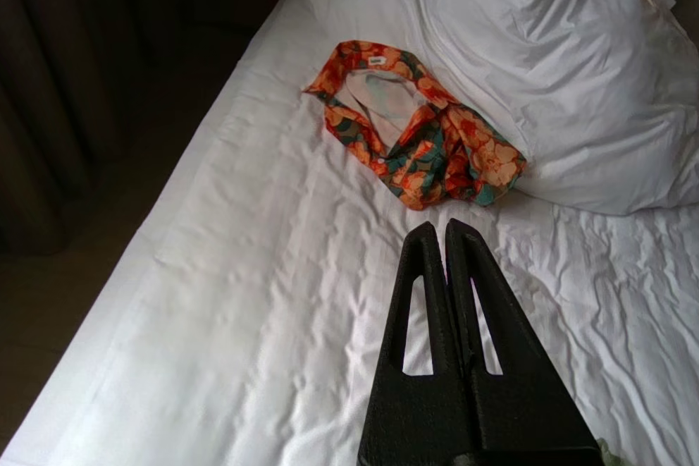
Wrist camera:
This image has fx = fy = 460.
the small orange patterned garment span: 44.6 cm.
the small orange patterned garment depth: 82.2 cm.
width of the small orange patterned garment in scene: 20.5 cm.
